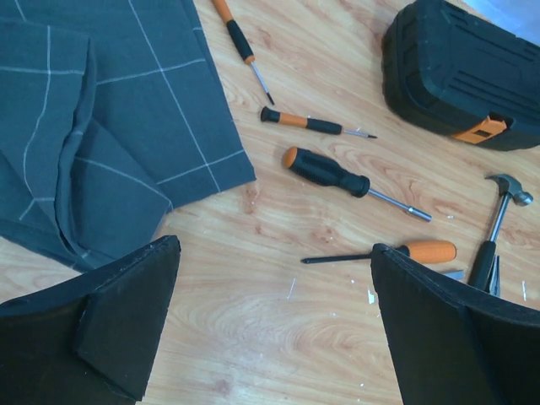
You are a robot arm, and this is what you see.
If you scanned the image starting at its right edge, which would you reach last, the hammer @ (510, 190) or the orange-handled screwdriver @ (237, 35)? The orange-handled screwdriver
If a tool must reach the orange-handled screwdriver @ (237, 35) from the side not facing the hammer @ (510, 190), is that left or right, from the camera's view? Left
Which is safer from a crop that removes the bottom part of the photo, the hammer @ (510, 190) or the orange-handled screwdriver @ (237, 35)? The orange-handled screwdriver
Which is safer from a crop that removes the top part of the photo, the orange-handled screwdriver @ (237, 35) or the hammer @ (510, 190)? The hammer
